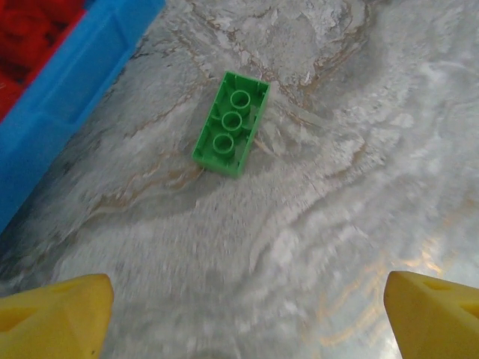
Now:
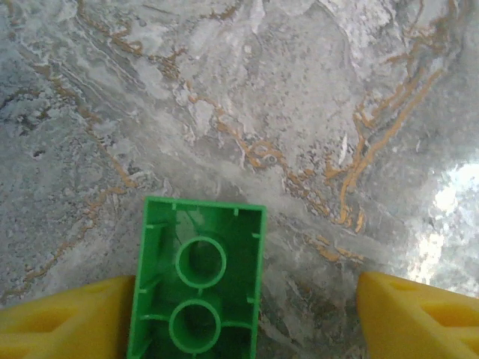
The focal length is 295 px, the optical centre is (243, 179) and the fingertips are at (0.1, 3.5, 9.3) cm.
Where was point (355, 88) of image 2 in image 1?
[316, 52]
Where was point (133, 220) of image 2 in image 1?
[208, 96]
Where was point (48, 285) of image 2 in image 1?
[167, 119]
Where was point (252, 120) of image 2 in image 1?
[267, 61]
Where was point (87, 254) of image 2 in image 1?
[186, 109]
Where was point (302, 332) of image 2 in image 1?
[280, 151]
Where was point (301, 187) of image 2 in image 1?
[286, 90]
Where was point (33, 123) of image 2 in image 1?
[168, 53]
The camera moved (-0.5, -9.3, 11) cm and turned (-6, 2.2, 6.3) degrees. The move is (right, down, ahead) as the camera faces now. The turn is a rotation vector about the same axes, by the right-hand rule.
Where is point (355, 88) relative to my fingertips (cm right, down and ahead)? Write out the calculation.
In image 1: (316, 52)
Lens distortion: small
Corrected for the turn = (316, 52) rotated by (6, -2.2, -6.3) degrees = (291, 8)
Parallax in y = 8 - 88 = -80 px
Pixels from centre = 8 - 179 = -171 px
Depth = (focal length · move down - pixels from centre · move ahead) / parallax = (295 · (-9.3) - (-171) · 11) / (-80) = (-2743.5 - (-1881)) / (-80) = -862.5 / (-80) = 10.8 cm
Right of the camera = (x - centre x) · depth / focal length = (355 - 243) · 10.8 / 295 = 4.1 cm
Down from the camera = (y - centre y) · depth / focal length = (88 - 179) · 10.8 / 295 = -3.3 cm
Offset = (right, down, depth) - fingertips = (4.1, -3.3, 10.8) - (0.1, 3.5, 9.3) = (4.0, -6.8, 1.5) cm
Would the fingertips close on that exact spot? no
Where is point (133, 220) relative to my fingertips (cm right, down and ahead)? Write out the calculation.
In image 1: (208, 96)
Lens distortion: small
Corrected for the turn = (208, 96) rotated by (6, -2.2, -6.3) degrees = (184, 66)
Parallax in y = 66 - 220 = -154 px
Pixels from centre = 66 - 179 = -113 px
Depth = (focal length · move down - pixels from centre · move ahead) / parallax = (295 · (-9.3) - (-113) · 11) / (-154) = (-2743.5 - (-1243)) / (-154) = -1500.5 / (-154) = 9.7 cm
Right of the camera = (x - centre x) · depth / focal length = (133 - 243) · 9.7 / 295 = -3.6 cm
Down from the camera = (y - centre y) · depth / focal length = (220 - 179) · 9.7 / 295 = 1.3 cm
Offset = (right, down, depth) - fingertips = (-3.6, 1.3, 9.7) - (0.1, 3.5, 9.3) = (-3.7, -2.2, 0.4) cm
Would the fingertips close on that exact spot? maybe
